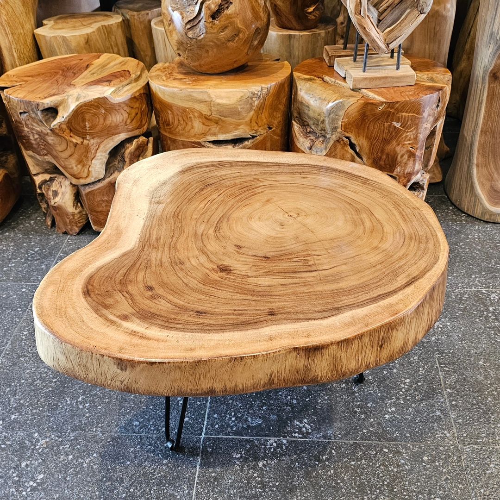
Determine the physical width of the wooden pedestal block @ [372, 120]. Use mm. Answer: About 370mm.
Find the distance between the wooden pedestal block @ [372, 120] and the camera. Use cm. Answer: About 192.8cm from the camera.
